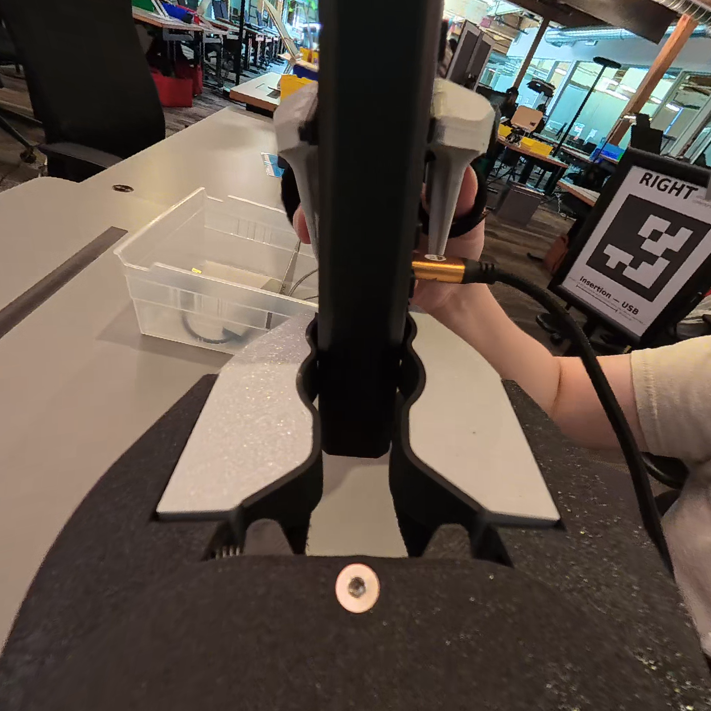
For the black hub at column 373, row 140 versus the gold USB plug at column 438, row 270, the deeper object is the gold USB plug.
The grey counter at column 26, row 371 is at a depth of 325 mm.
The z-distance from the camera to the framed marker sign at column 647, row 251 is 653 mm.
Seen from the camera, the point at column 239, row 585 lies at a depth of 51 mm.
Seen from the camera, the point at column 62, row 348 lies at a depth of 355 mm.
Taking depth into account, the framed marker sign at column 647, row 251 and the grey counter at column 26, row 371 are 925 mm apart.
